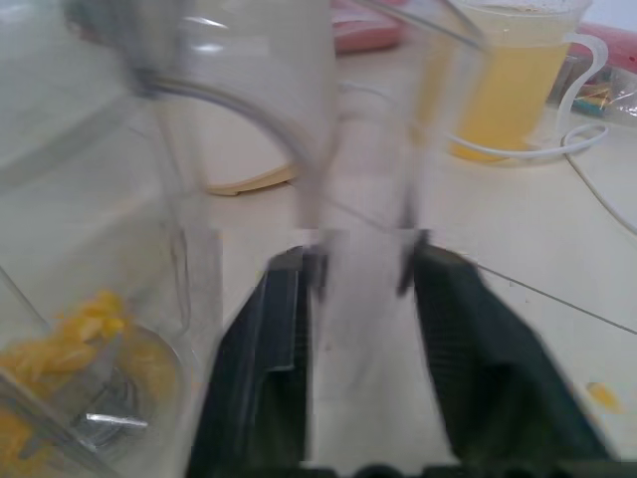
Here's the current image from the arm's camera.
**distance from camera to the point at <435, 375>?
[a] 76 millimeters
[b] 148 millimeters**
a

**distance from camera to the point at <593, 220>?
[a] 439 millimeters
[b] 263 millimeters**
b

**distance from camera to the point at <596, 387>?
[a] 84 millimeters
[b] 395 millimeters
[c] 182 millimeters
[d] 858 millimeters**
c

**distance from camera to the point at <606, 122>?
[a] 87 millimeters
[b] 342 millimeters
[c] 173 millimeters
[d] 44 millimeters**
b

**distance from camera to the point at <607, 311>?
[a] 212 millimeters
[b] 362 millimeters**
a

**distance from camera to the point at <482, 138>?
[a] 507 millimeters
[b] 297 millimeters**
b

